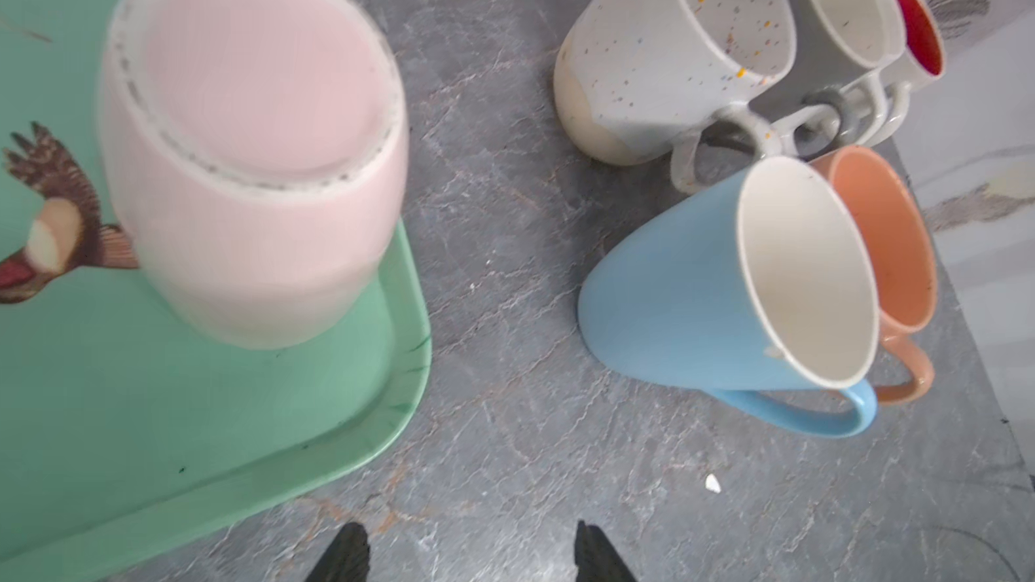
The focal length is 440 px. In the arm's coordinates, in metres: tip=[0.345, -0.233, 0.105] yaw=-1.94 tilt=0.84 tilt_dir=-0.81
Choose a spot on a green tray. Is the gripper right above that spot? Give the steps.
Green tray: pixel (105, 423)
Where the gripper would land: (370, 490)
Offset right in the picture ≈ -0.090 m
Offset up in the picture ≈ 0.025 m
Picture right, in the arm's axes = (cos(yaw), sin(yaw)) = (cos(-1.94), sin(-1.94)) = (-0.361, -0.933)
Picture up, in the arm's axes = (-sin(yaw), cos(yaw)) = (0.933, -0.361)
Move = offset right · picture right + offset up · picture up = -0.090 · (-0.361, -0.933) + 0.025 · (0.933, -0.361) = (0.056, 0.075) m
Goal = tip + move = (0.345, -0.233) + (0.056, 0.075) = (0.401, -0.158) m
Distance to move = √(0.056² + 0.075²) = 0.094 m
Lined up (within 0.02 m)? 0.094 ≥ 0.02, so no
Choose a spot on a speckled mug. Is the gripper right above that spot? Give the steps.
Speckled mug: pixel (670, 41)
Where the gripper would land: (370, 490)
Offset right in the picture ≈ 0.097 m
Offset up in the picture ≈ 0.170 m
Picture right, in the arm's axes = (cos(yaw), sin(yaw)) = (cos(-1.94), sin(-1.94)) = (-0.361, -0.933)
Picture up, in the arm's axes = (-sin(yaw), cos(yaw)) = (0.933, -0.361)
Move = offset right · picture right + offset up · picture up = 0.097 · (-0.361, -0.933) + 0.170 · (0.933, -0.361) = (0.124, -0.152) m
Goal = tip + move = (0.345, -0.233) + (0.124, -0.152) = (0.469, -0.385) m
Distance to move = √(0.124² + (-0.152)²) = 0.196 m
Lined up (within 0.02 m)? 0.196 ≥ 0.02, so no
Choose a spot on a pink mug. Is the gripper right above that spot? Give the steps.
Pink mug: pixel (254, 149)
Where the gripper would land: (370, 490)
Offset right in the picture ≈ -0.051 m
Offset up in the picture ≈ 0.074 m
Picture right, in the arm's axes = (cos(yaw), sin(yaw)) = (cos(-1.94), sin(-1.94)) = (-0.361, -0.933)
Picture up, in the arm's axes = (-sin(yaw), cos(yaw)) = (0.933, -0.361)
Move = offset right · picture right + offset up · picture up = -0.051 · (-0.361, -0.933) + 0.074 · (0.933, -0.361) = (0.087, 0.021) m
Goal = tip + move = (0.345, -0.233) + (0.087, 0.021) = (0.432, -0.212) m
Distance to move = √(0.087² + 0.021²) = 0.089 m
Lined up (within 0.02 m)? 0.089 ≥ 0.02, so no
